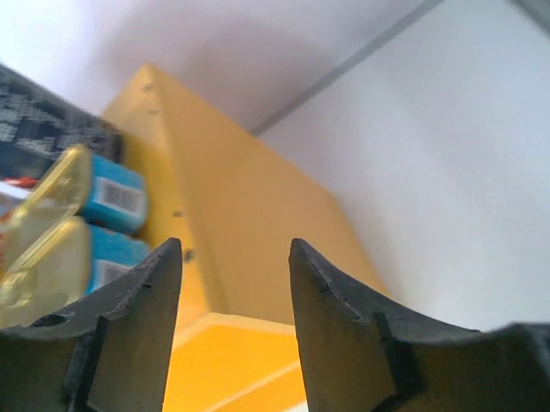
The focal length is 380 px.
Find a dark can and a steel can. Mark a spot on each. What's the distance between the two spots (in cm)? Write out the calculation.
Dark can: pixel (6, 128), depth ≈ 23.8 cm
Steel can: pixel (84, 184), depth ≈ 22.0 cm
Offset in the image plane ≈ 6.7 cm
Depth offset = 23.8 − 22.0 = 1.8 cm
Total distance = √(offset in the image plane² + depth offset²) = √(6.7² + 1.8²) = 6.9 cm
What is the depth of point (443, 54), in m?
0.541
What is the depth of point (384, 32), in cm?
61.9
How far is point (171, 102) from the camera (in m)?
0.317
